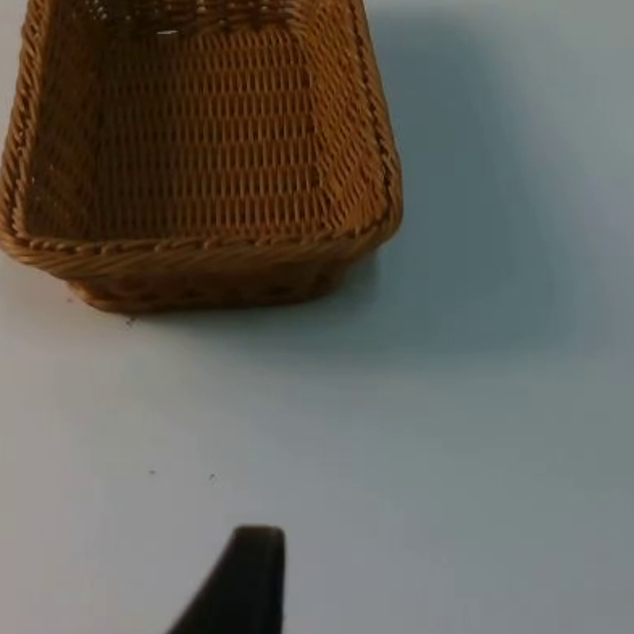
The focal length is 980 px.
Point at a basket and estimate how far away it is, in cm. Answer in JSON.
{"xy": [202, 157], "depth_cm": 59.2}
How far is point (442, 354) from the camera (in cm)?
50.0
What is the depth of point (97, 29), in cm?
65.0
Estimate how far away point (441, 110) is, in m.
0.633
